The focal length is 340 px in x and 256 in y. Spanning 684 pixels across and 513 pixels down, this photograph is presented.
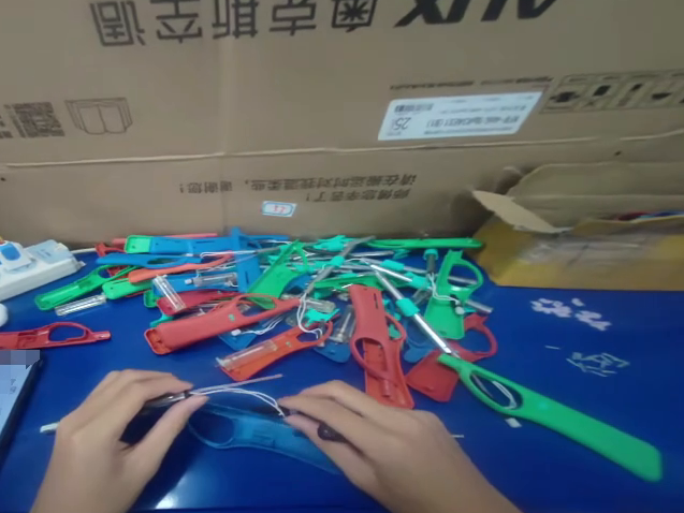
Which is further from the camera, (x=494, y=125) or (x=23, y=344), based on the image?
(x=494, y=125)

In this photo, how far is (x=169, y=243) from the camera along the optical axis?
1.319 feet

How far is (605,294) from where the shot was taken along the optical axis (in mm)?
512

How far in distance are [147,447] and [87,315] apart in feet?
0.74

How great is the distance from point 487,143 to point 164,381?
467 mm

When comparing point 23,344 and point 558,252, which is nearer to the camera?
point 23,344

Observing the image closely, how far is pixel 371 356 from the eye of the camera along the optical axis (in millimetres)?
346

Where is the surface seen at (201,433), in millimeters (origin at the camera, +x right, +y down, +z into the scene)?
(-104, 183, 237)

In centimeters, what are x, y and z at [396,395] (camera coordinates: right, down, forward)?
(4.4, 15.6, 31.4)

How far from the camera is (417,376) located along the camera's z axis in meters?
0.34

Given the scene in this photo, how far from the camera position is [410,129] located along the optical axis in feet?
1.41

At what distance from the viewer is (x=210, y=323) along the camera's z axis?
314 millimetres

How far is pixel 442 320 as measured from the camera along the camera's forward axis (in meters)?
0.41

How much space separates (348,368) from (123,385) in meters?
0.21

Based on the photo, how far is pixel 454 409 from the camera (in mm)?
320

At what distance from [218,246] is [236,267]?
5.2 cm

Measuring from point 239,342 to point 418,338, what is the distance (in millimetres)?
181

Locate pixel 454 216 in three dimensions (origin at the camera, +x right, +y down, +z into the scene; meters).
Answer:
(0.138, -0.069, 0.557)

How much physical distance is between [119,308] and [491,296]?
0.44m

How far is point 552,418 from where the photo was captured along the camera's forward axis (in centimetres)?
32.7

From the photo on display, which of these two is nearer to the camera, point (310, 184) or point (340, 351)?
point (340, 351)
